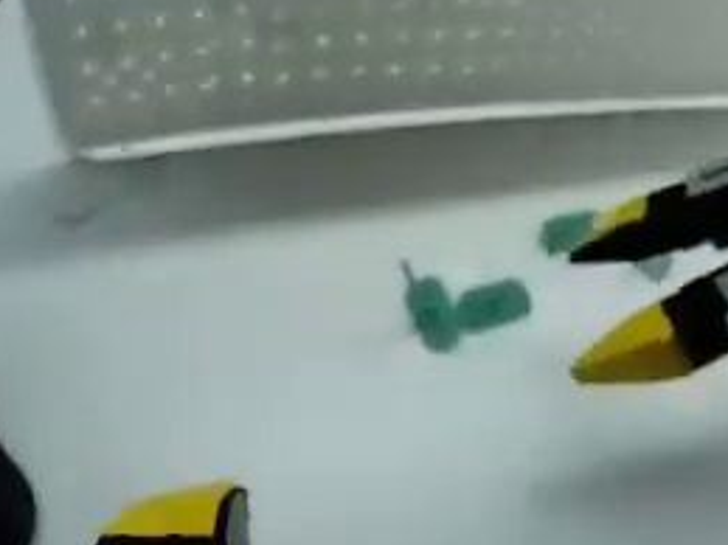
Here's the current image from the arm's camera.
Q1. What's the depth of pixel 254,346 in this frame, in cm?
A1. roughly 32 cm

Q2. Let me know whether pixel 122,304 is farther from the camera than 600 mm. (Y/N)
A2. N

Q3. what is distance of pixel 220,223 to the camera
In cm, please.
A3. roughly 37 cm

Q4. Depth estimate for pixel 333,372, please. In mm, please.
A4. roughly 313 mm

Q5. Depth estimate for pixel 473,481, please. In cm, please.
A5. roughly 28 cm

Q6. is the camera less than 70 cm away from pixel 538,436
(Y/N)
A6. Y

